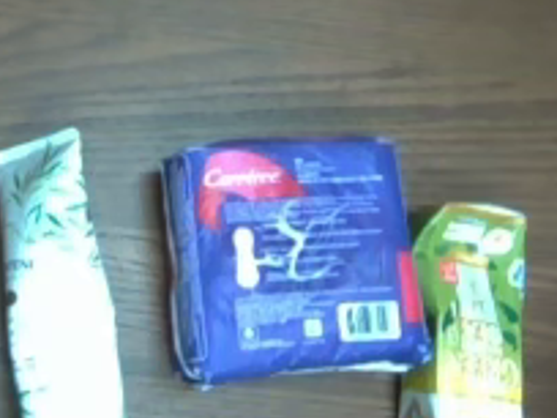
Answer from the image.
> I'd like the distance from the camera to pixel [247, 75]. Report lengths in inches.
21.6 in
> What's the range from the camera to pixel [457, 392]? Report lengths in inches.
20.2 in
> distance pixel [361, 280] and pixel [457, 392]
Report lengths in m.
0.083 m
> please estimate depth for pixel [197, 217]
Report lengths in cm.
46.7 cm
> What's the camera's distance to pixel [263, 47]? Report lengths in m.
0.556 m
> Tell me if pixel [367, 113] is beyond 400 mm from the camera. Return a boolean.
True
